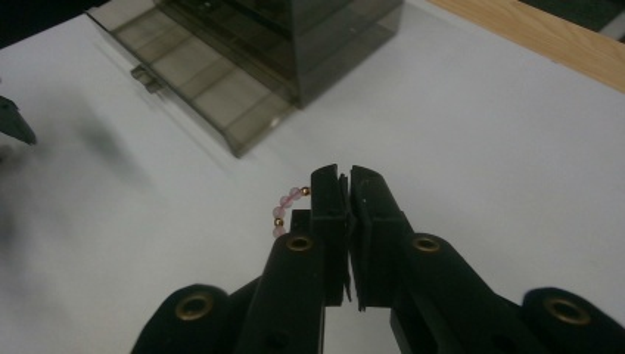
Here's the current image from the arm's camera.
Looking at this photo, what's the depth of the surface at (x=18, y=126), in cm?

approx. 17.7 centimeters

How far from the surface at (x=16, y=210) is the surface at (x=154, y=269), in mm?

approx. 123 millimeters

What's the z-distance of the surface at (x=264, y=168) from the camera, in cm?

approx. 24.1 centimeters

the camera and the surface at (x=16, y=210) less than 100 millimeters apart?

no

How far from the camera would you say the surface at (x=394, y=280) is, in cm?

approx. 7.8 centimeters

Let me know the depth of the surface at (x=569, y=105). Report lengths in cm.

approx. 25.3 centimeters

